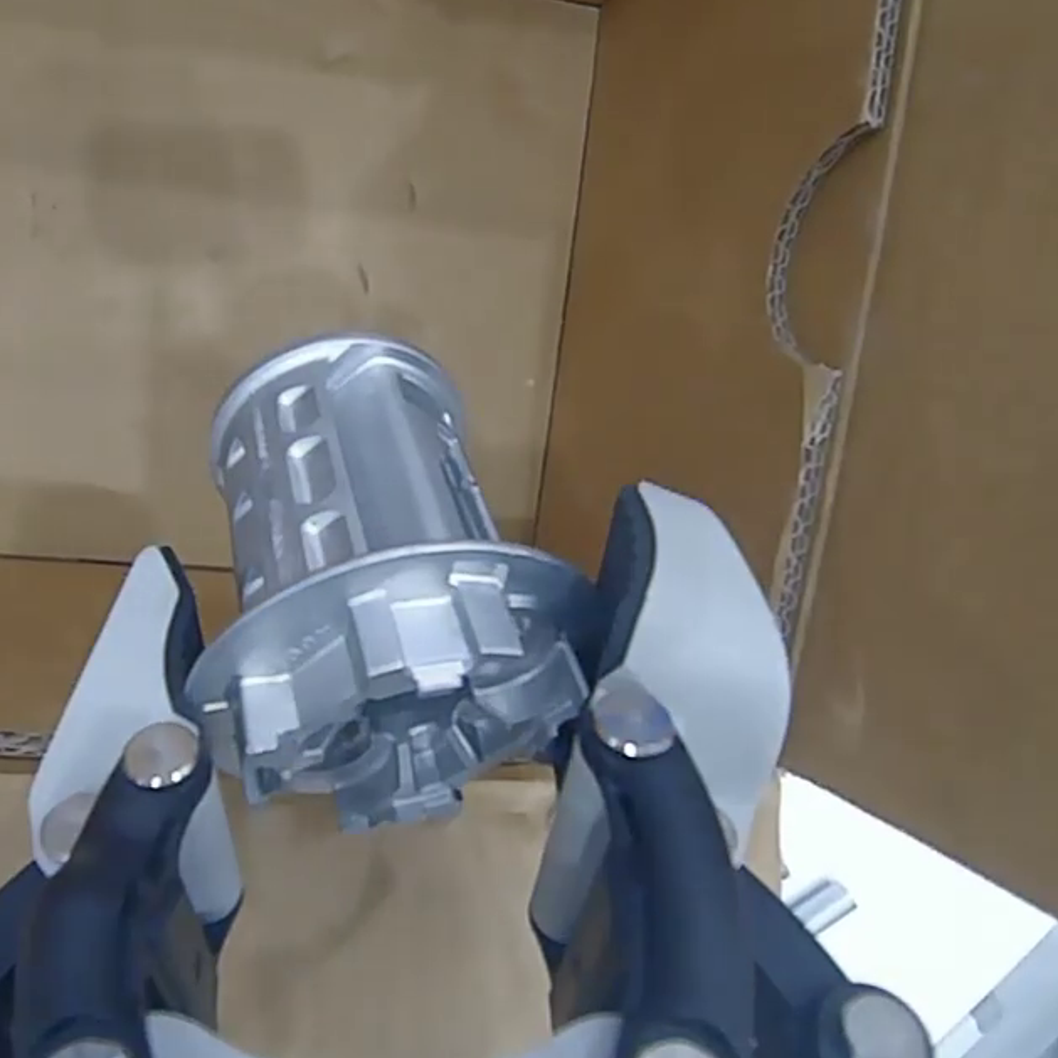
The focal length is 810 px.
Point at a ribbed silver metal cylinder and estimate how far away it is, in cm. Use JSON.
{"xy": [396, 650], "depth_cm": 9.7}
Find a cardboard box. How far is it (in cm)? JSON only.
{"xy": [978, 150], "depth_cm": 15.9}
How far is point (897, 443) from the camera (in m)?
0.17
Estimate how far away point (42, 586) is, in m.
0.26
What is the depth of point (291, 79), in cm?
27.9
